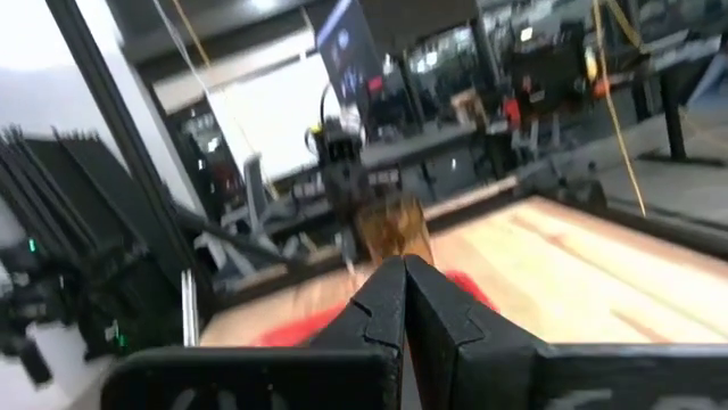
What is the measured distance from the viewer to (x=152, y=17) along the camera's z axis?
3506 millimetres

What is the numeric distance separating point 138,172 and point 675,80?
149.69 inches

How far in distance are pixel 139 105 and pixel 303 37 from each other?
171.6 cm

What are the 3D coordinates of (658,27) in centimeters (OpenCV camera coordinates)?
(207.4, -127.3, 260.0)

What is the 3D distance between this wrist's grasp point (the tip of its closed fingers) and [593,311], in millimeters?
393

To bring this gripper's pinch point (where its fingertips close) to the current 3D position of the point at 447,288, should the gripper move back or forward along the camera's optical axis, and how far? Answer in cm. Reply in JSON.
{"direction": "back", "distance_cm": 2.9}

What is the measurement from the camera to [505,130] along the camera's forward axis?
2.641 m

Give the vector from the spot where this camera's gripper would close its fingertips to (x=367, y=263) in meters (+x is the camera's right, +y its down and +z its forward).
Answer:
(-0.010, 0.103, 0.672)

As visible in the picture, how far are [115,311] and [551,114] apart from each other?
8.505 ft

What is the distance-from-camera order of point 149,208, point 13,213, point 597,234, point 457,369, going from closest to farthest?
point 457,369 < point 597,234 < point 149,208 < point 13,213

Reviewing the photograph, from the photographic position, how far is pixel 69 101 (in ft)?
9.782

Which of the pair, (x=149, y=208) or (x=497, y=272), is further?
(x=149, y=208)

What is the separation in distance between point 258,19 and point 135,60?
127.3 cm

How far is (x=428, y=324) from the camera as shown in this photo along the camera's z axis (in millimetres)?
75

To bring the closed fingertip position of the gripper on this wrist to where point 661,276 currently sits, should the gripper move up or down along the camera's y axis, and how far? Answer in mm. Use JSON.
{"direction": "down", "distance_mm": 62}

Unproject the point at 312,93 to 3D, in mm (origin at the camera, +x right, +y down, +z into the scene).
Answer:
(-547, -1109, 3628)

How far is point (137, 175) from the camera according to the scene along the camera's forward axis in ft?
2.398

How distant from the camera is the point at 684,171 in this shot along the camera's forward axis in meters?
2.821

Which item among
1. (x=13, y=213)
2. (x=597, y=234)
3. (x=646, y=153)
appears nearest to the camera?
(x=597, y=234)

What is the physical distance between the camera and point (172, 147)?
143.01 inches

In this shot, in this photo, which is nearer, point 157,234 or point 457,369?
point 457,369

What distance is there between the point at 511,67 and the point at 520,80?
10.5cm

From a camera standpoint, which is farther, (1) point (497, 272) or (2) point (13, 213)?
(2) point (13, 213)

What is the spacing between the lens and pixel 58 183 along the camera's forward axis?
2.376m

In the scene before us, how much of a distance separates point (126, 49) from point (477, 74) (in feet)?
10.910

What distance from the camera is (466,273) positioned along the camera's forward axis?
0.587 metres

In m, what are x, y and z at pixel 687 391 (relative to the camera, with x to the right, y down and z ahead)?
(0.030, 0.017, 0.034)
